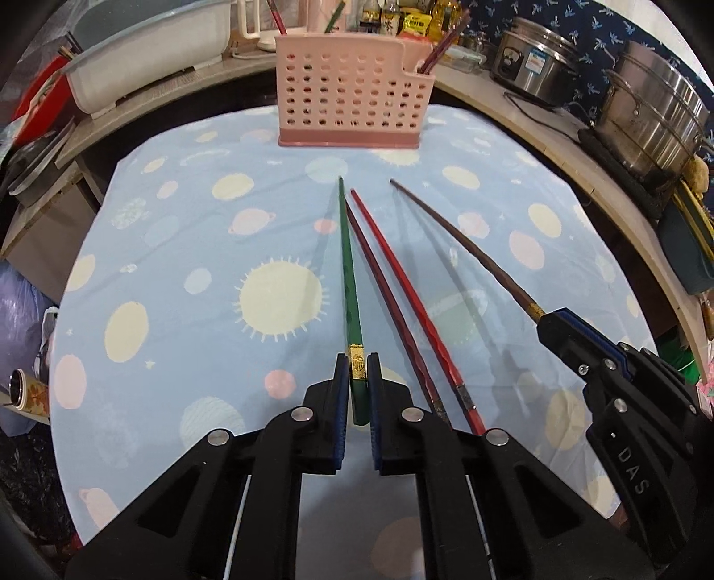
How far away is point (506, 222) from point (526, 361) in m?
0.157

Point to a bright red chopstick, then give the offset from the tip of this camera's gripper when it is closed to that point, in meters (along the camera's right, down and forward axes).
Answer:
(415, 308), offset (0.042, -0.021, 0.066)

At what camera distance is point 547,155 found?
36.6cm

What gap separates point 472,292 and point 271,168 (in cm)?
24.2

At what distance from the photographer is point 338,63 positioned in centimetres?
21.7

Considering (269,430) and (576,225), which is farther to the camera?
(576,225)

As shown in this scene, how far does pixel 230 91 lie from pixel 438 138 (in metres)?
0.507

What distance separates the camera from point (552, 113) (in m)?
0.540

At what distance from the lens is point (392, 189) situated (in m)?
0.269

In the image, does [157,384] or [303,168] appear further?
[303,168]

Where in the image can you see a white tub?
[147, 54]

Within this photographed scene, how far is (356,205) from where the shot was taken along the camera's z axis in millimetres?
252

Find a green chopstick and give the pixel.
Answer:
(349, 277)

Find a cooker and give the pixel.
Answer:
[536, 67]

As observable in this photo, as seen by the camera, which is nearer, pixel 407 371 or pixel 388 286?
pixel 407 371

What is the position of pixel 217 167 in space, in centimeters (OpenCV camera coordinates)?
(-16.6, -14.6, 27.3)

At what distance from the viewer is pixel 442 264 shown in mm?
223

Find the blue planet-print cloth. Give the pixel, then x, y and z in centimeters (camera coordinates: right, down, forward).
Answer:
[179,250], at (-16.0, -3.5, 20.7)

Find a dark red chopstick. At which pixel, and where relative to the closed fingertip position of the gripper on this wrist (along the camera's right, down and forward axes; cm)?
[393,312], offset (2.6, -1.8, 6.4)

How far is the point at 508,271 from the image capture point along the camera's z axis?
22.9 centimetres

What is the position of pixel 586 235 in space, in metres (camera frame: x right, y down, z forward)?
(0.326, -0.076, 0.285)

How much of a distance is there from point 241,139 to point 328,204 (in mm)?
188

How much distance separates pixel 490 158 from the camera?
1.114 ft
